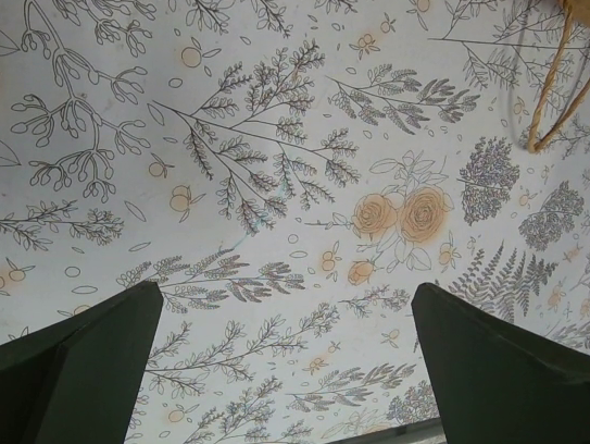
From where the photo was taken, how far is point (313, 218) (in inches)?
9.84

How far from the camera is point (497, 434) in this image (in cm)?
8.9

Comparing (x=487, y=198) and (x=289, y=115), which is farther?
(x=487, y=198)

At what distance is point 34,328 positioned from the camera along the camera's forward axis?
0.203m

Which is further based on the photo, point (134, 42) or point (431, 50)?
point (431, 50)

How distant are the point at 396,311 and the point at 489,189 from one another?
0.111m

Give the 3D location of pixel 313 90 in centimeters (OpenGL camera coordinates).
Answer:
(1.0, 6.9, -22.7)

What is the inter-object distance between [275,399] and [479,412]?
8.08 inches

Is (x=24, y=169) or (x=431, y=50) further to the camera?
(x=431, y=50)

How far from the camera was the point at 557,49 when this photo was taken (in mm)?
289

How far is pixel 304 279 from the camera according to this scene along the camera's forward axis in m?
0.260

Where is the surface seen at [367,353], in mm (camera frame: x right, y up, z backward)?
(53, -95, -302)

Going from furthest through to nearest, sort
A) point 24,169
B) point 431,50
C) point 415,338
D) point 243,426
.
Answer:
1. point 415,338
2. point 243,426
3. point 431,50
4. point 24,169

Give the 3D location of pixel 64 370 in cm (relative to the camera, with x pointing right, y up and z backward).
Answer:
(-4.8, -3.1, -8.7)

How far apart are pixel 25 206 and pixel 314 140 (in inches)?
5.68

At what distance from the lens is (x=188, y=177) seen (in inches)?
8.38

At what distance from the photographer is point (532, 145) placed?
0.986 feet

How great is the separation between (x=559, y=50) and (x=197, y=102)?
247 millimetres

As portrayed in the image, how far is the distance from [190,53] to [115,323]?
13.4cm

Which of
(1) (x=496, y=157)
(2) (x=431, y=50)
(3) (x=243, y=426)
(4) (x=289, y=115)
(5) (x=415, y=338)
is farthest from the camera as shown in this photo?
(5) (x=415, y=338)

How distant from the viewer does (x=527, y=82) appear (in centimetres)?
28.8

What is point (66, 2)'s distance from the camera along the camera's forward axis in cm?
17.2

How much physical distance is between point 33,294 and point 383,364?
0.234 meters
